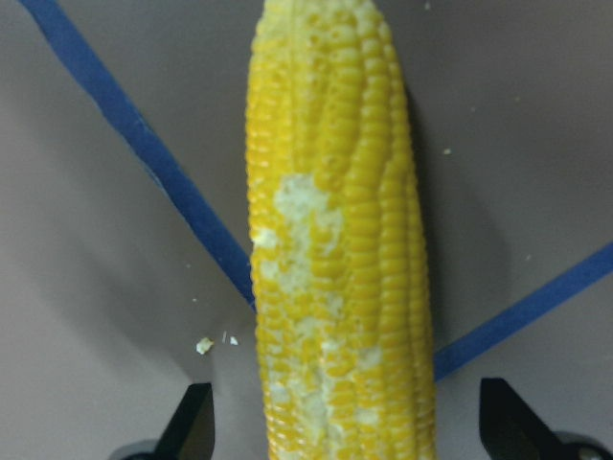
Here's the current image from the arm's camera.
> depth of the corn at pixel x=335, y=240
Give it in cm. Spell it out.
eleven centimetres
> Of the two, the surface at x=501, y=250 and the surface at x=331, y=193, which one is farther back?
the surface at x=501, y=250
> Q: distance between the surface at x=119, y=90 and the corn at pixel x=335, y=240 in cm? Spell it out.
nine centimetres
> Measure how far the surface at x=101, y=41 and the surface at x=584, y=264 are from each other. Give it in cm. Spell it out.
eighteen centimetres
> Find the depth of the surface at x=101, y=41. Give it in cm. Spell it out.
fourteen centimetres
